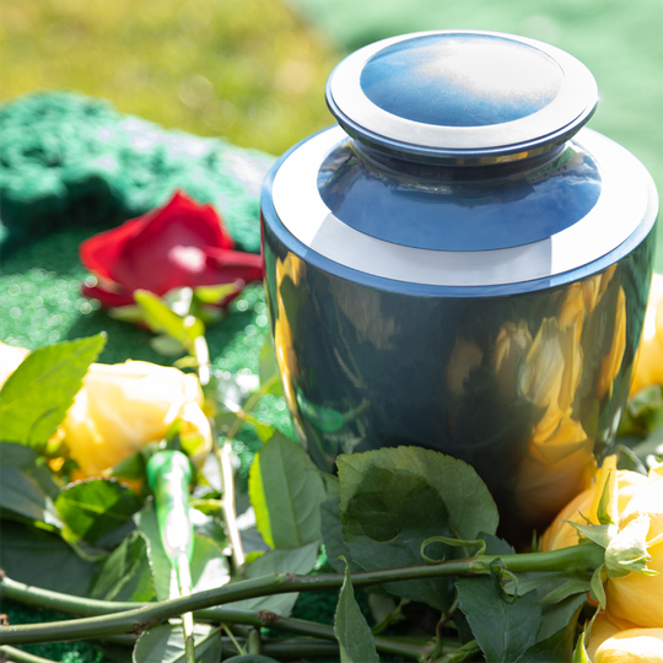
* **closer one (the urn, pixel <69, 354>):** The urn
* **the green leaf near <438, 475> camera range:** 489 mm
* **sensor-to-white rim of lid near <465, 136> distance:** 460 mm
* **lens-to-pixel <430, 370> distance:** 478 mm
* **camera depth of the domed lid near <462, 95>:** 479 mm
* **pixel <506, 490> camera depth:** 522 mm
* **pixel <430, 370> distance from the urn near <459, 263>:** 45 mm
